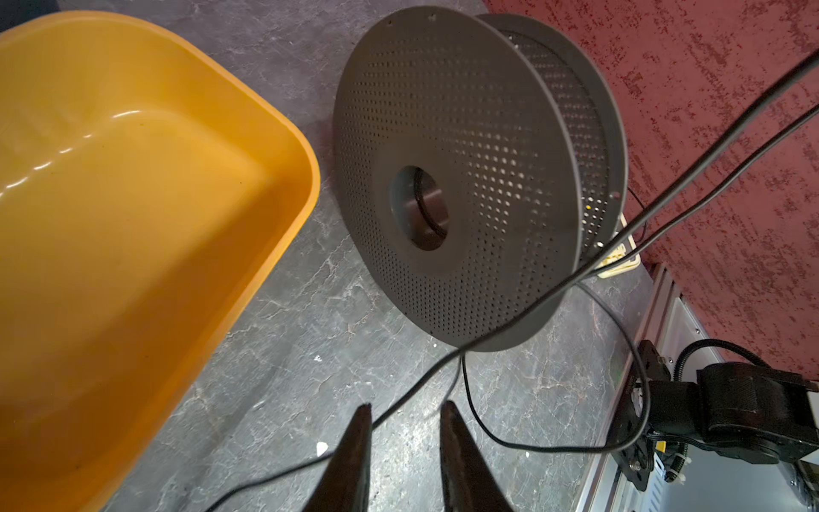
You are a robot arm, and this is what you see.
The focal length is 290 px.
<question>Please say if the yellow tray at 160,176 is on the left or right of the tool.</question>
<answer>Left.</answer>
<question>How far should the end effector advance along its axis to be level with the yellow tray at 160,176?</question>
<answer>0.153 meters.</answer>
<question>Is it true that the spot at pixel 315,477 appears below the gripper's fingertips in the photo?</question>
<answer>Yes.</answer>
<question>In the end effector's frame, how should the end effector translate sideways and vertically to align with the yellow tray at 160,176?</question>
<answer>0.177 meters to the left, 0.040 meters up.</answer>
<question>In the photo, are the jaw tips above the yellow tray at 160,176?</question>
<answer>No.</answer>
